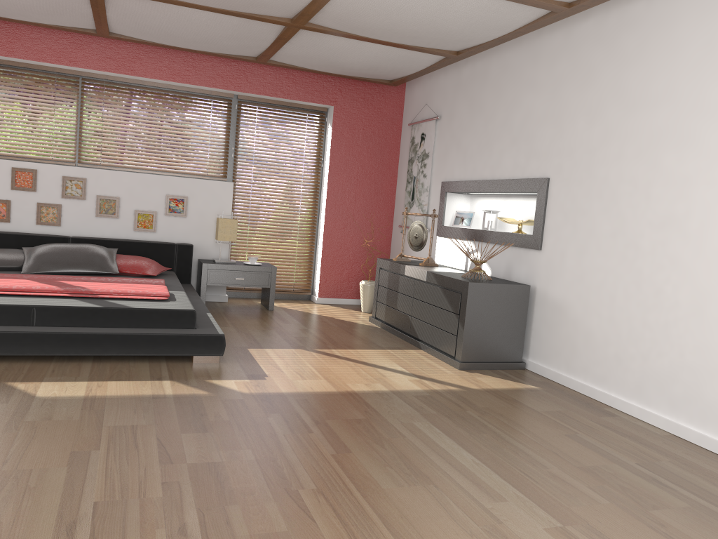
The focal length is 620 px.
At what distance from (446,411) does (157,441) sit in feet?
4.93

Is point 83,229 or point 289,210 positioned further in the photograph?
point 289,210

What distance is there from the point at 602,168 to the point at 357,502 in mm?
2706

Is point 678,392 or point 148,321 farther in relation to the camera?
point 148,321

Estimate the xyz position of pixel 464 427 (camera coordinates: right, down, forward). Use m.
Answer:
(0.52, 0.78, 3.09)

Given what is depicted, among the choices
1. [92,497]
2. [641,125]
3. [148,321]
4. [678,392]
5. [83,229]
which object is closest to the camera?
[92,497]

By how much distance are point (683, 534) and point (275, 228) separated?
16.8 feet

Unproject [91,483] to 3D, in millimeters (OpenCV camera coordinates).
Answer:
(-923, 739, 2147)

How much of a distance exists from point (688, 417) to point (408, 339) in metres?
2.27

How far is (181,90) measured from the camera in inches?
242

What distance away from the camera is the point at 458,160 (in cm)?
560

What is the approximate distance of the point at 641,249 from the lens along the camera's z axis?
356 cm

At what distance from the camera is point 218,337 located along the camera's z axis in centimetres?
385

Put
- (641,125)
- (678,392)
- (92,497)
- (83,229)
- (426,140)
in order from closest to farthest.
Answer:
(92,497) < (678,392) < (641,125) < (83,229) < (426,140)

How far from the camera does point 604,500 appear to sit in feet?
7.82

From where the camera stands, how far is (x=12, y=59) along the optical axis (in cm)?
557

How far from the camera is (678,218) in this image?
3.33 meters

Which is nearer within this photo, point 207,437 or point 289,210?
point 207,437

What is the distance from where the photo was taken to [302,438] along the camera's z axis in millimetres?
2745

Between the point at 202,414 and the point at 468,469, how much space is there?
4.13 ft

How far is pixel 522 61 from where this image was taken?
475cm

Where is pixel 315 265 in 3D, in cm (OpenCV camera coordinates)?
(-49, -4, 689)

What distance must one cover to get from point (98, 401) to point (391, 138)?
15.2ft
